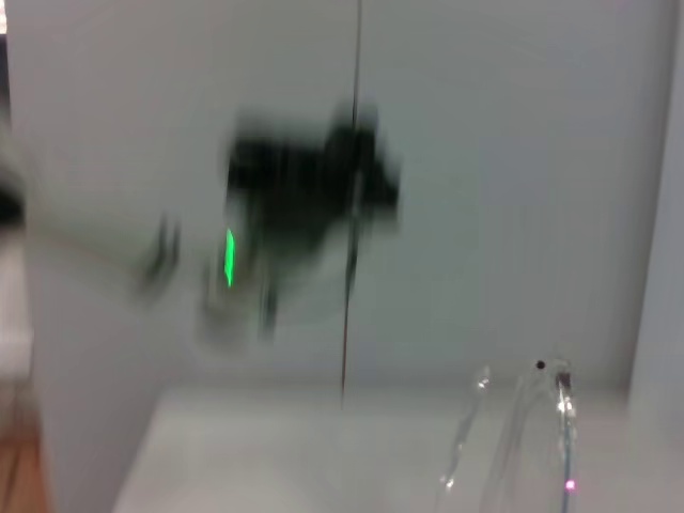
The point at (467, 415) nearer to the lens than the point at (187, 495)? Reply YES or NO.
NO.
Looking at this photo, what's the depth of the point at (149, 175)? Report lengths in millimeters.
753
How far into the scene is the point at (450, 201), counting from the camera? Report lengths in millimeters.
784
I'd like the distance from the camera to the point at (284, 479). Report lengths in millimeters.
572
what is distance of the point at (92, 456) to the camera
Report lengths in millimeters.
837
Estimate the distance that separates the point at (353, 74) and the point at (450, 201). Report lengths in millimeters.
189
